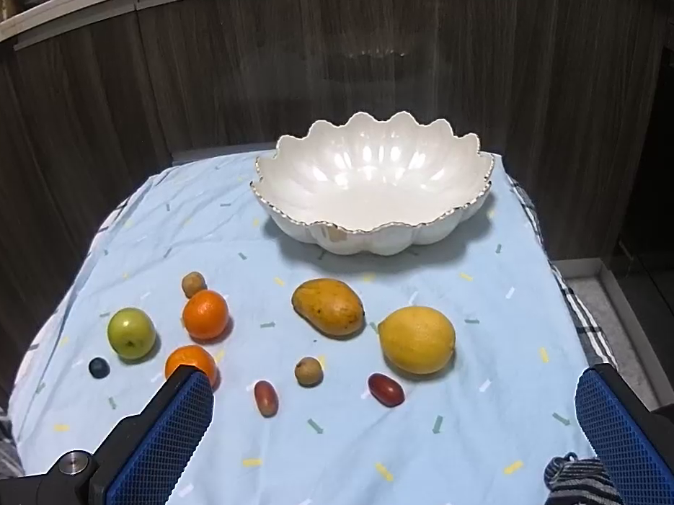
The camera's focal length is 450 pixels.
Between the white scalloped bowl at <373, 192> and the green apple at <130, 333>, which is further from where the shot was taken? white scalloped bowl
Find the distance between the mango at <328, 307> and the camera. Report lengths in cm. 38.1
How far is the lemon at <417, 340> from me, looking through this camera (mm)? 331
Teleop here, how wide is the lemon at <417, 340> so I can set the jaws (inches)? 2.3
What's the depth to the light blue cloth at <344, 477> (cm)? 27.8
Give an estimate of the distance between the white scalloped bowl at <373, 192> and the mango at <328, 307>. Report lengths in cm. 23.7
